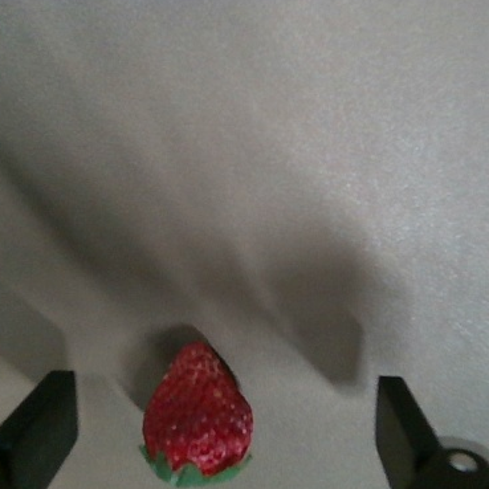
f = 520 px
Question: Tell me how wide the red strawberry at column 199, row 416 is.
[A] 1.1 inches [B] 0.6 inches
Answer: A

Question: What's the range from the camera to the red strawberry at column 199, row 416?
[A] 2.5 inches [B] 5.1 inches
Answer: B

